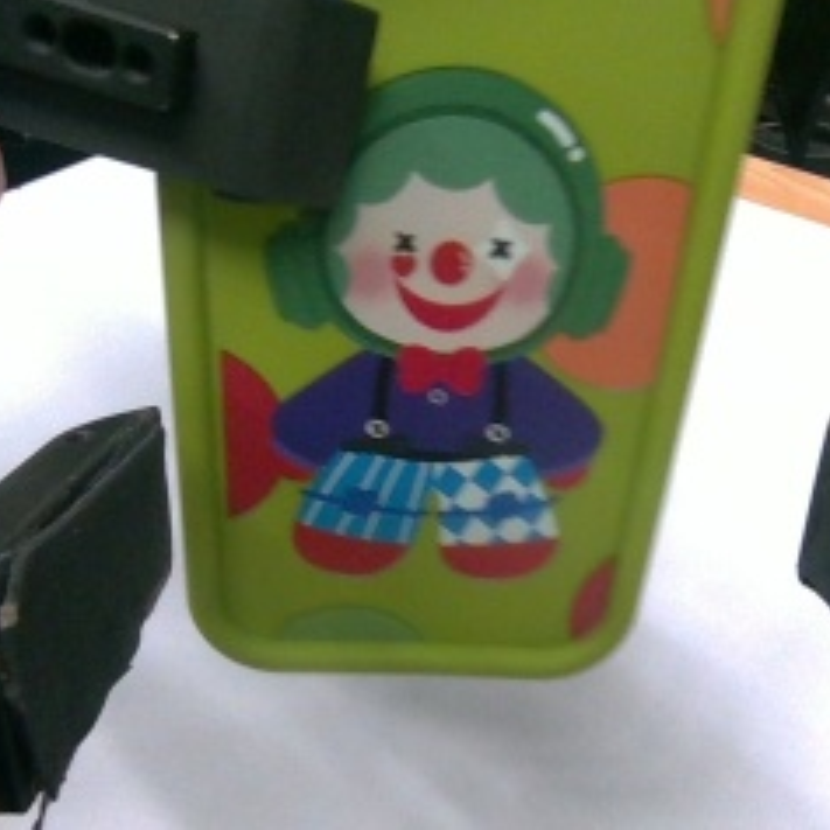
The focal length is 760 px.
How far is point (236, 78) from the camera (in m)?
0.07
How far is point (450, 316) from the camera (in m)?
0.10
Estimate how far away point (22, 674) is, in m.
0.07
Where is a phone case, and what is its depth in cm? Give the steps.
Pixel: (432, 337)
Edges: (173, 332), (698, 332)
Size in the image = 698 - 173 = 525 px
Real size ≈ 6.7 cm
Depth = focal length * real size / size in the image = 760 * 6.7 / 525 = 9.7 cm
